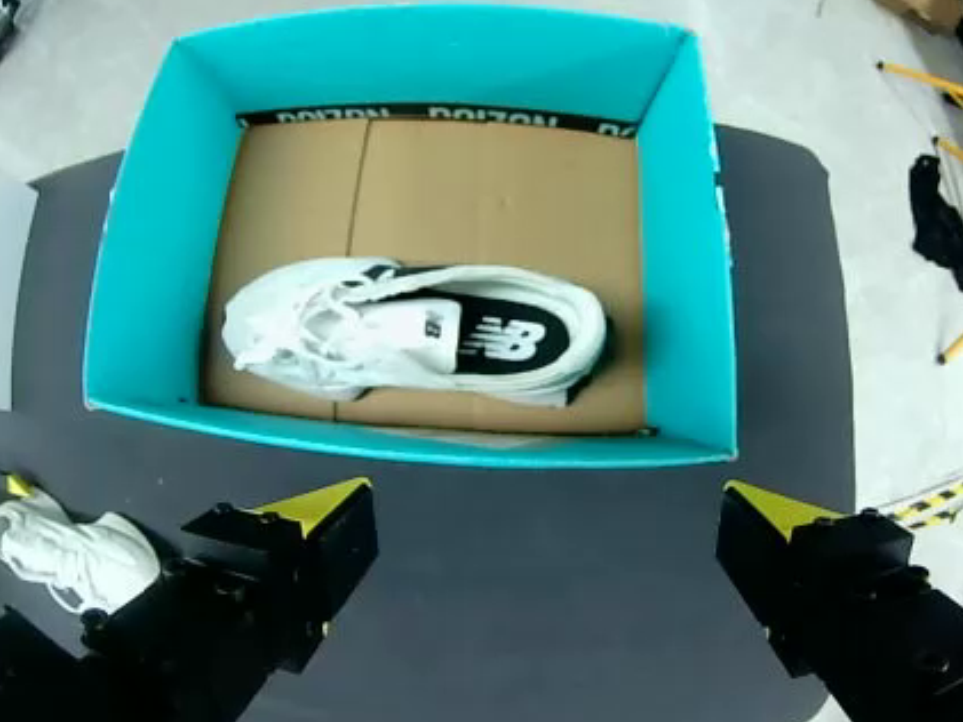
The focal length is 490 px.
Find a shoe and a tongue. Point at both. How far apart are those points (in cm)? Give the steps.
Shoe: pixel (335, 327), depth ~ 29.5 cm
Tongue: pixel (422, 327), depth ~ 29.6 cm
Difference across the image ~ 6.0 cm
Depth difference = 29.6 - 29.5 = 0.1 cm
Straight-line distance = sqrt(difference across the image**2 + depth difference**2) = sqrt(6.0**2 + 0.1**2) = 6.0 cm
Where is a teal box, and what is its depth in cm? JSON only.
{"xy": [616, 76], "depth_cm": 34.5}
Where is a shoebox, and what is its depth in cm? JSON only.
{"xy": [538, 140], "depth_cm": 41.8}
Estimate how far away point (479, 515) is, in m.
0.367
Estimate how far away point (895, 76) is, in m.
1.544
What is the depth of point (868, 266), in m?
1.337
